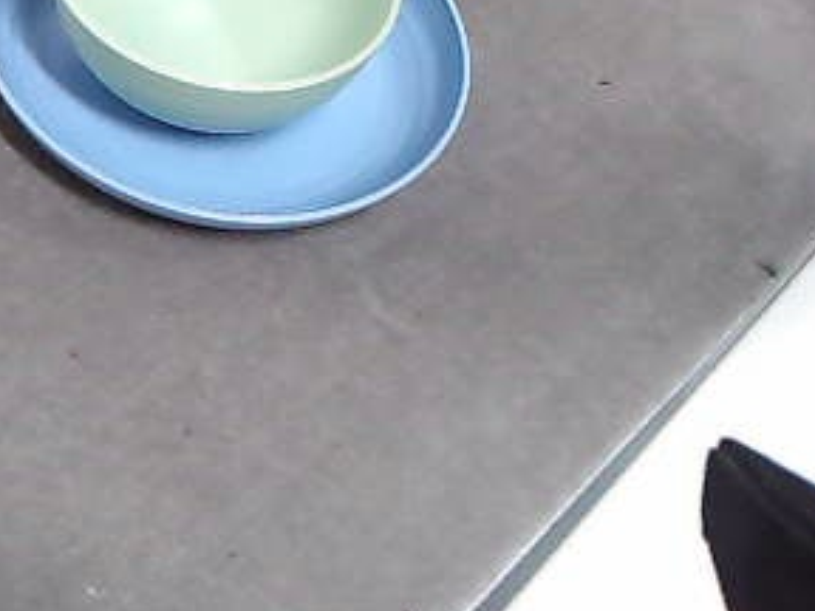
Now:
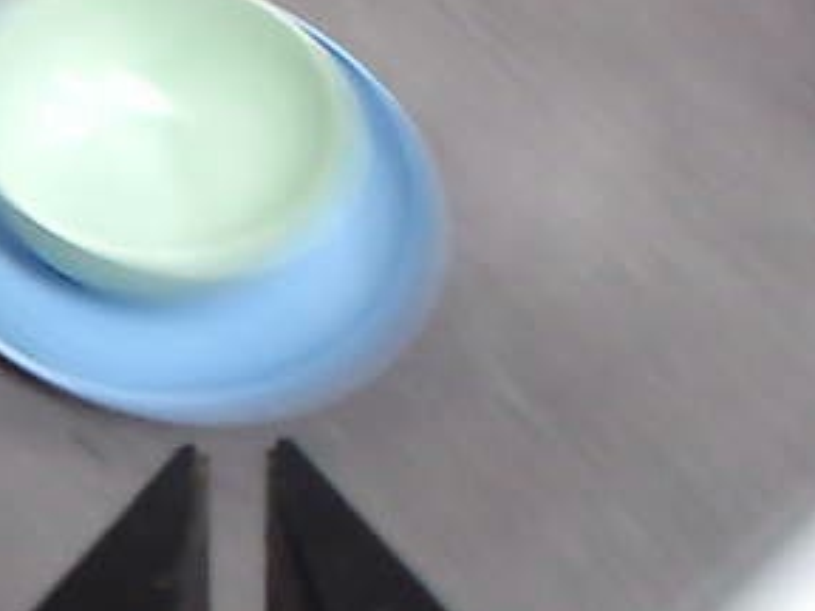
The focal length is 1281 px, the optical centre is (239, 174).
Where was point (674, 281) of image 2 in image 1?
[549, 192]
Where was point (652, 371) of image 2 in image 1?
[533, 283]
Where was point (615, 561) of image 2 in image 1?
[509, 469]
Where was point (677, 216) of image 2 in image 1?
[548, 129]
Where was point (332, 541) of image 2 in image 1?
on the gripper
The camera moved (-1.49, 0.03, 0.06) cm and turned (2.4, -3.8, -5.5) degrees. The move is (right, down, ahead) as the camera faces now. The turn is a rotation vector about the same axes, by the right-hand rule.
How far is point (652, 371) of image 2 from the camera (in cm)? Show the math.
Match in image 1: (533, 283)
Lens distortion: small
With the camera's turn undone = (533, 283) rotated by (-2.4, 3.8, 5.5) degrees = (611, 372)
Parallax in x = 611 - 652 = -41 px
Pixels from centre = 611 - 239 = 372 px
Depth = (focal length * move right - pixels from centre * move ahead) / parallax = (1281 * (-1.49) - 372 * 0.06) / (-41) = (-1908.69 - 22.32) / (-41) = -1931.01 / (-41) = 47.1 cm
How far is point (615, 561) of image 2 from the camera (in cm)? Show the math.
Match in image 1: (509, 469)
Lens distortion: small
With the camera's turn undone = (509, 469) rotated by (-2.4, 3.8, 5.5) degrees = (569, 561)
Parallax in x = 569 - 615 = -46 px
Pixels from centre = 569 - 239 = 330 px
Depth = (focal length * move right - pixels from centre * move ahead) / parallax = (1281 * (-1.49) - 330 * 0.06) / (-46) = (-1908.69 - 19.8) / (-46) = -1928.49 / (-46) = 41.9 cm
